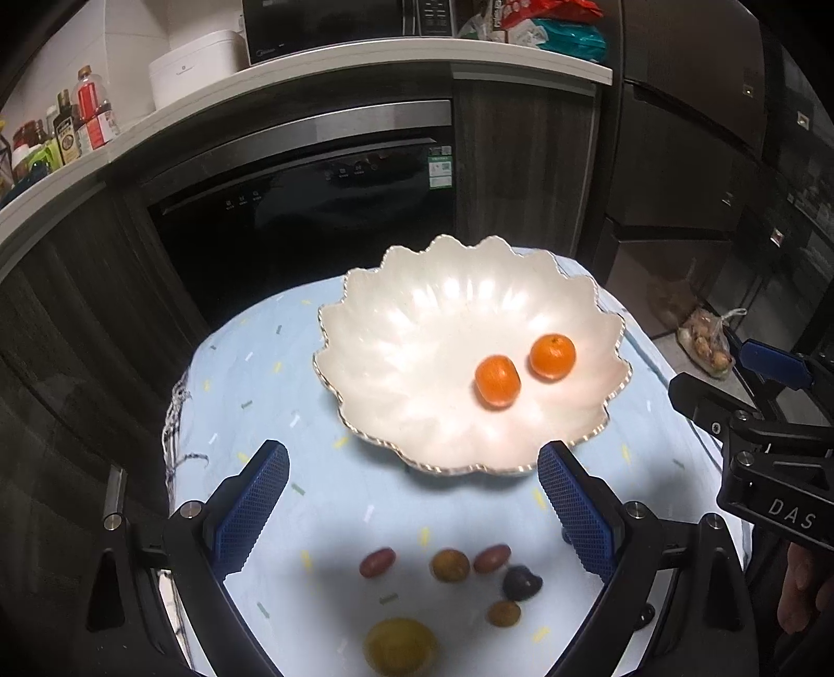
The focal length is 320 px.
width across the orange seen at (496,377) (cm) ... 4
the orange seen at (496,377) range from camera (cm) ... 26
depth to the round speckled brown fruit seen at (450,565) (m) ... 0.18
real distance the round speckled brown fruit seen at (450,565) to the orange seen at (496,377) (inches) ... 6
